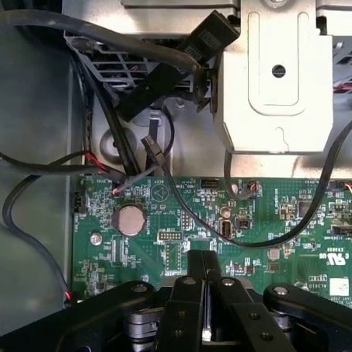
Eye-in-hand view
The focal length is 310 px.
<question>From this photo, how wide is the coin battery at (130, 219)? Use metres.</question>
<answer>0.02 m</answer>
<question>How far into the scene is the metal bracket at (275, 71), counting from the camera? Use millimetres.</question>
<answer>135 mm</answer>
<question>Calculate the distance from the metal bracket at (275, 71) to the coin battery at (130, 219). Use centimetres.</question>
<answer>13 cm</answer>
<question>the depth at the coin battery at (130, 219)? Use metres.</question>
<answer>0.21 m</answer>
